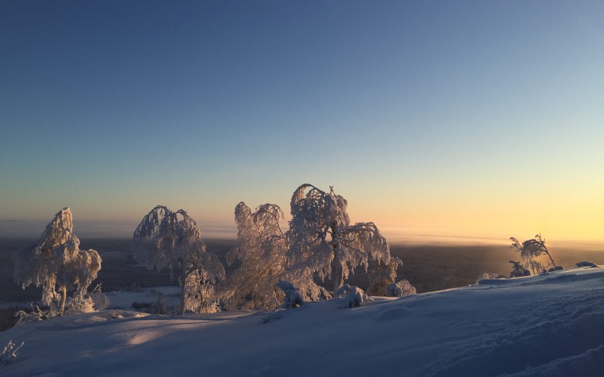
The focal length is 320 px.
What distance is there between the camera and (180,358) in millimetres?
4906

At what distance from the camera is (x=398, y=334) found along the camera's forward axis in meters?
3.75

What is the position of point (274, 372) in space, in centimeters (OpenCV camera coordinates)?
(-30, 198, 348)

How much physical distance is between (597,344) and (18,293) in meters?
45.1

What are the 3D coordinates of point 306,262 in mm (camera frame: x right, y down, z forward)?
(160, 2815, 12344)

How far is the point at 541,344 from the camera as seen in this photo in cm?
266

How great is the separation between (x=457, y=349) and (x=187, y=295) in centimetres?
1481

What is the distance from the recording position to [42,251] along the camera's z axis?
12859 millimetres

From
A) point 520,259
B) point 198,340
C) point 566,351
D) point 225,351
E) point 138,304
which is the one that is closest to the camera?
point 566,351

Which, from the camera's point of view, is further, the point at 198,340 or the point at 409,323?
the point at 198,340

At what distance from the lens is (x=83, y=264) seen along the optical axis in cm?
1306

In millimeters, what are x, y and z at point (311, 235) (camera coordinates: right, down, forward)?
(359, 1825, 12578)

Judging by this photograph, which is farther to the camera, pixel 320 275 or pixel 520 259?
pixel 520 259

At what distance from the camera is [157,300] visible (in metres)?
20.3

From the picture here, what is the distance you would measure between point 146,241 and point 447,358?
42.8 ft

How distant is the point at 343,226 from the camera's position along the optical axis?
1264cm

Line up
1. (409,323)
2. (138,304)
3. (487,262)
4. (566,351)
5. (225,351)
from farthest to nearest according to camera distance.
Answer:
(487,262) > (138,304) > (225,351) > (409,323) > (566,351)

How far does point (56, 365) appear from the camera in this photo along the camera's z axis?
203 inches

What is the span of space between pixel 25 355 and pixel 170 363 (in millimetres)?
3712

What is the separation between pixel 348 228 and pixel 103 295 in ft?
41.1

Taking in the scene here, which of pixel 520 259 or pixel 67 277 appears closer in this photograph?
pixel 67 277

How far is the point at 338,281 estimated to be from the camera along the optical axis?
13.0 meters

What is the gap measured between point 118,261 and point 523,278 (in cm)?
7547
